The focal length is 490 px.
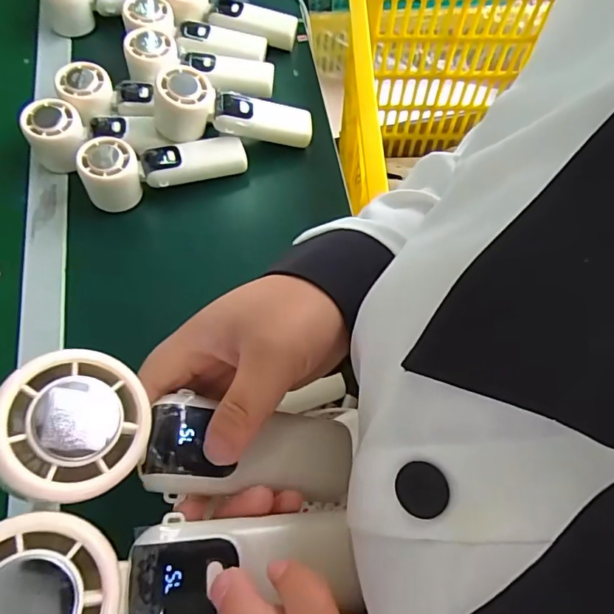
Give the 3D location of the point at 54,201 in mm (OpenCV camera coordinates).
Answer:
(-270, -114, 527)

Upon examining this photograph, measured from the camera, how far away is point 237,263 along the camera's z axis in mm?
563

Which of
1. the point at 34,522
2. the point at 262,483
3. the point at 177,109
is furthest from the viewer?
the point at 177,109

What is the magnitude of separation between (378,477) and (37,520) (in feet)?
0.392

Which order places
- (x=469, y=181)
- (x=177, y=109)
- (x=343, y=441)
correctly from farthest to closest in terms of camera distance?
(x=177, y=109), (x=343, y=441), (x=469, y=181)

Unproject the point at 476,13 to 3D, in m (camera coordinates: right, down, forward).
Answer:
(0.230, -0.398, 0.667)

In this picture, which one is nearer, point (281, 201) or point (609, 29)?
point (609, 29)

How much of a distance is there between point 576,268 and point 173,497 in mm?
182

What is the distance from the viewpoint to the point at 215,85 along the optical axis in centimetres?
56.1

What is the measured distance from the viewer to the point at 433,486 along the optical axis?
0.169 metres

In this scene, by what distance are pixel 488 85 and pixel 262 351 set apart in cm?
73.3

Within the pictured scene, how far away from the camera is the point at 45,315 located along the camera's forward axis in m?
0.478

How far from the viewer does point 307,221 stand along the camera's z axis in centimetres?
58.2

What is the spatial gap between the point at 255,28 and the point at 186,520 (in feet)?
1.915

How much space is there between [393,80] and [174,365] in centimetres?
68.2

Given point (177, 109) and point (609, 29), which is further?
point (177, 109)

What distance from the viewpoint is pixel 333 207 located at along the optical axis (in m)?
0.585

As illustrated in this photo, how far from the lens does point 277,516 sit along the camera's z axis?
0.716 ft

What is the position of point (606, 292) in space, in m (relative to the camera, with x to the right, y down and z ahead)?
(0.080, -0.004, 0.130)

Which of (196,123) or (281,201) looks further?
(281,201)

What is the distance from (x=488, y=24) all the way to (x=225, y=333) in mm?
670

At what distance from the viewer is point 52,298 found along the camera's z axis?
0.485 metres

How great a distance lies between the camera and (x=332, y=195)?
0.582m
